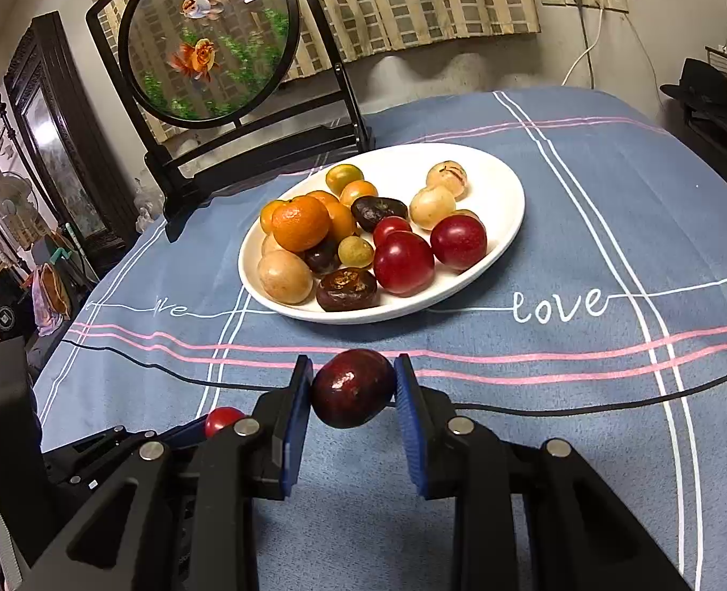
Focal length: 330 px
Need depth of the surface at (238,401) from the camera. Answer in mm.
214 millimeters.
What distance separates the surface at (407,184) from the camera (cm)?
That's 33.0 centimeters.
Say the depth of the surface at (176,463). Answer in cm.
The camera is 6.6 centimeters from the surface at (176,463).
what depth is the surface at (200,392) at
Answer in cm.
23.1 centimeters or so.
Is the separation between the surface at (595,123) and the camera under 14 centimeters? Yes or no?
no
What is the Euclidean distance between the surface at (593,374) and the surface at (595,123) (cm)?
roughly 35.0 centimeters
